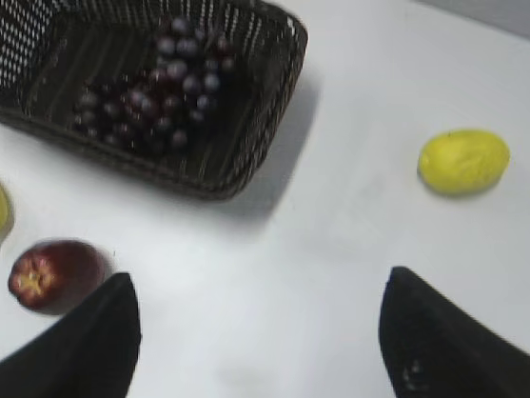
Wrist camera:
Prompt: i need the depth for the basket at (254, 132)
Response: ~16.2in

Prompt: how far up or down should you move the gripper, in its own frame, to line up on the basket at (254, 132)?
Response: 1.3in down

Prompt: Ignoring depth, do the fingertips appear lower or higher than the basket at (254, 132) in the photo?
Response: lower

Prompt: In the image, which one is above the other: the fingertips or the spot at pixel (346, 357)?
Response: the fingertips

